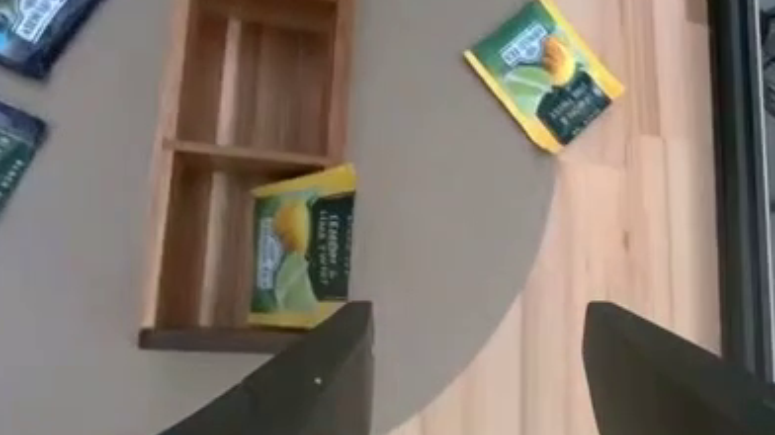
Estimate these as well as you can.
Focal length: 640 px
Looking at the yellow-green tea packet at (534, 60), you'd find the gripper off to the left in this shot.
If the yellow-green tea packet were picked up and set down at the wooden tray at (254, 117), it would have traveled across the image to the left.
